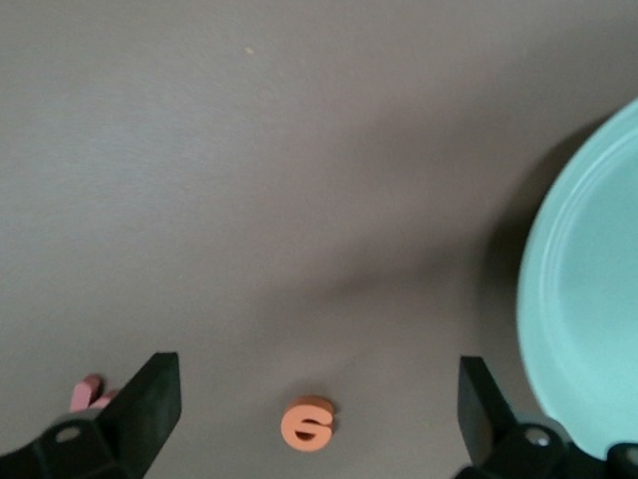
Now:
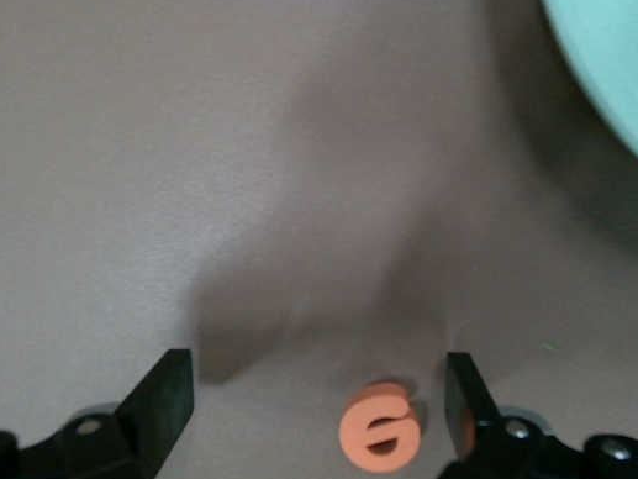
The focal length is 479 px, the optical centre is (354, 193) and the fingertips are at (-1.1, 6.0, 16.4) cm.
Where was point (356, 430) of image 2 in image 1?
[293, 421]
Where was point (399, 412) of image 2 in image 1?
[324, 420]
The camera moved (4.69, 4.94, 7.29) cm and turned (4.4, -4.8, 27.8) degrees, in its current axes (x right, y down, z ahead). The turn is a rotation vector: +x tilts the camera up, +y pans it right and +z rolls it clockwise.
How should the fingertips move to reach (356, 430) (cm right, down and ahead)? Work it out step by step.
Same point in image 1: (293, 421)
Lens distortion: small
Corrected for the turn = (293, 421) rotated by (-4.4, 4.8, -27.8) degrees = (457, 460)
Disparity in x = 457 - 356 = 101 px
Pixels from centre = 457 - 354 = 103 px
Depth = (focal length * move right - pixels from centre * move ahead) / disparity = (479 * 4.69 - 103 * 7.29) / 101 = (2246.51 - 750.87) / 101 = 1495.64 / 101 = 14.8 cm
Right of the camera = (x - centre x) * depth / focal length = (356 - 354) * 14.8 / 479 = 0.1 cm
Down from the camera = (y - centre y) * depth / focal length = (430 - 193) * 14.8 / 479 = 7.3 cm
Offset = (right, down, depth) - fingertips = (0.1, 7.3, 14.8) - (-1.1, 6.0, 16.4) = (1.2, 1.3, -1.6) cm
Between the fingers? maybe
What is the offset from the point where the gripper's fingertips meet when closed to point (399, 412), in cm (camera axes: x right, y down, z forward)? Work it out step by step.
Same point in image 1: (324, 420)
Lens distortion: small
Corrected for the turn = (324, 420) rotated by (-4.4, 4.8, -27.8) degrees = (486, 445)
Disparity in x = 486 - 399 = 87 px
Pixels from centre = 486 - 354 = 132 px
Depth = (focal length * move right - pixels from centre * move ahead) / disparity = (479 * 4.69 - 132 * 7.29) / 87 = (2246.51 - 962.28) / 87 = 1284.23 / 87 = 14.8 cm
Right of the camera = (x - centre x) * depth / focal length = (399 - 354) * 14.8 / 479 = 1.4 cm
Down from the camera = (y - centre y) * depth / focal length = (412 - 193) * 14.8 / 479 = 6.8 cm
Offset = (right, down, depth) - fingertips = (1.4, 6.8, 14.8) - (-1.1, 6.0, 16.4) = (2.5, 0.8, -1.6) cm
Between the fingers? maybe
